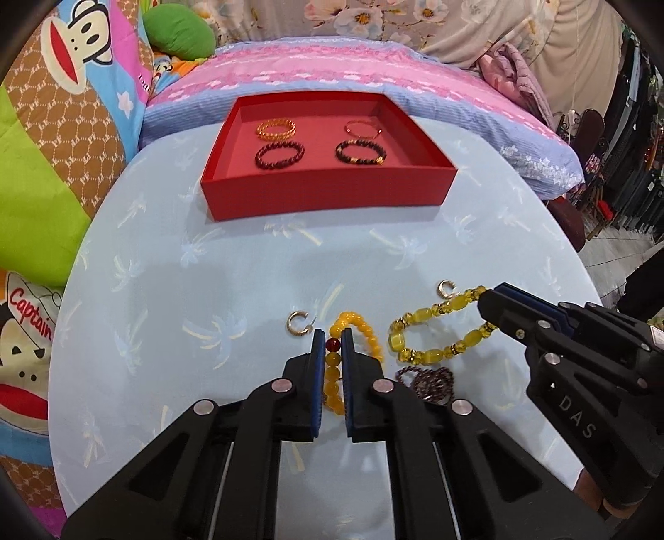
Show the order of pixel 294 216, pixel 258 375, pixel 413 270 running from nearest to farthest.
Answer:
pixel 258 375 < pixel 413 270 < pixel 294 216

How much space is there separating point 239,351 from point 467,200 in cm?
28.7

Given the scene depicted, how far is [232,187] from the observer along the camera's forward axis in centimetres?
19.5

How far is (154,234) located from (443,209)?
1.008 feet

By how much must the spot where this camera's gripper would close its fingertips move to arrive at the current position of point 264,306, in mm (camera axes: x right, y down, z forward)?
(-50, -8, 52)

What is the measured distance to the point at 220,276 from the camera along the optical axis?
0.194m

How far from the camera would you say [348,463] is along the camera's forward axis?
0.126 meters

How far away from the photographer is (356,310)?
0.186 m

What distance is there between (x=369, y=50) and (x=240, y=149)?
2.861 feet

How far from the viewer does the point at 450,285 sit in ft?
0.661

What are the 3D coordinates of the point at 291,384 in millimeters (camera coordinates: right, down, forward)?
(-13, 38, 78)

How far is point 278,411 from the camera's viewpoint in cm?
6.9

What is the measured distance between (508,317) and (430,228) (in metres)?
0.146

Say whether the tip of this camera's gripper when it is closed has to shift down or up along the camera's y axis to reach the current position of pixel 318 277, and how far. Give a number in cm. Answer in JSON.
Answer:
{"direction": "up", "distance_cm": 2.9}

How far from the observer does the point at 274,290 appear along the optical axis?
190 millimetres

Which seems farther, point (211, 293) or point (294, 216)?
point (294, 216)

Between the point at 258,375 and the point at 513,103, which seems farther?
the point at 513,103

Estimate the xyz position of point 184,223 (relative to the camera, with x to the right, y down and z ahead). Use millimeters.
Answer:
(-149, -47, 224)

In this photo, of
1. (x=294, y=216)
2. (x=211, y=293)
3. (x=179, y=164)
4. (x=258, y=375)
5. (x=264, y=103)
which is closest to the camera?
(x=258, y=375)

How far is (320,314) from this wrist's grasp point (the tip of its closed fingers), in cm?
5.3

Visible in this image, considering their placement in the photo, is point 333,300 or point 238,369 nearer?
point 238,369

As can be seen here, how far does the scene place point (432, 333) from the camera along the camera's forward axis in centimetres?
17.8

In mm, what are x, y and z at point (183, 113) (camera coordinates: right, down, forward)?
(-281, -297, 356)

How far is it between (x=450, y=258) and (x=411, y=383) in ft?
0.398

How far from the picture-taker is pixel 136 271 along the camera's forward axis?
18.9 cm

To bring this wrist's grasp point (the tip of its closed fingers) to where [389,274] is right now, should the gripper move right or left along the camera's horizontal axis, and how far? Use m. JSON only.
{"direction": "right", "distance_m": 0.047}

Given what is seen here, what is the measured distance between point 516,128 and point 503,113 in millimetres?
94
